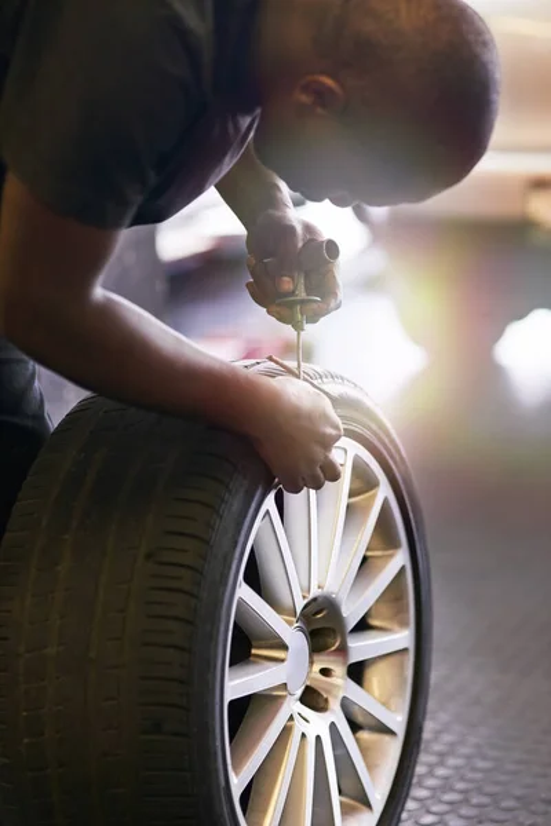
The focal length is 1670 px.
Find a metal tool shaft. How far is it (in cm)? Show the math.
Location: (300, 296)
Edges: (299, 377), (317, 241)
Size in pixels = √((317 − 299)² + (377 − 241)²) = 137 px
Physical size ≈ 15.2 cm
Depth = focal length × physical size / size in pixels = 1670 × 15.2 / 137 = 185.3 cm
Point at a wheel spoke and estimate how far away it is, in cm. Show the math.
Location: (334, 518)
Edges: (321, 585), (345, 450)
Size in pixels = √((345 − 321)² + (585 − 450)²) = 137 px
Physical size ≈ 15.2 cm
Depth = focal length × physical size / size in pixels = 1670 × 15.2 / 137 = 185.3 cm
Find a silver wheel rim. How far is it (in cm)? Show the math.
Location: (321, 653)
Edges: (302, 823), (346, 438)
Size in pixels = √((346 − 302)² + (823 − 438)²) = 388 px
Physical size ≈ 42.8 cm
Depth = focal length × physical size / size in pixels = 1670 × 42.8 / 388 = 184.2 cm
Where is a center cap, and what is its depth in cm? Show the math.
Location: (298, 661)
Edges: (295, 693), (300, 628)
Size in pixels = √((300 − 295)² + (693 − 628)²) = 65 px
Physical size ≈ 6.9 cm
Depth = focal length × physical size / size in pixels = 1670 × 6.9 / 65 = 177.3 cm
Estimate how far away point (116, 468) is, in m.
1.633
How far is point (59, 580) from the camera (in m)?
1.587
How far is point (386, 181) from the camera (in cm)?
154.8
